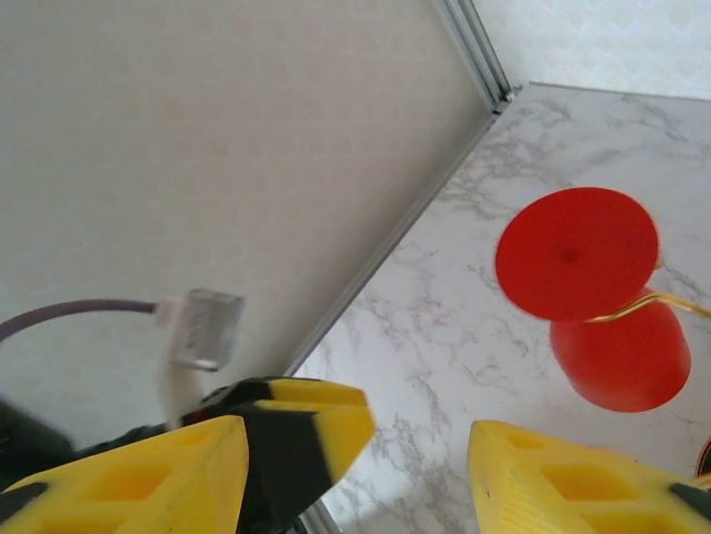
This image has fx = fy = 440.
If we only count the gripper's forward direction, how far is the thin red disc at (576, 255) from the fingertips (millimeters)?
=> 131 mm or so.
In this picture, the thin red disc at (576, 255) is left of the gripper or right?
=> Confirmed: right.
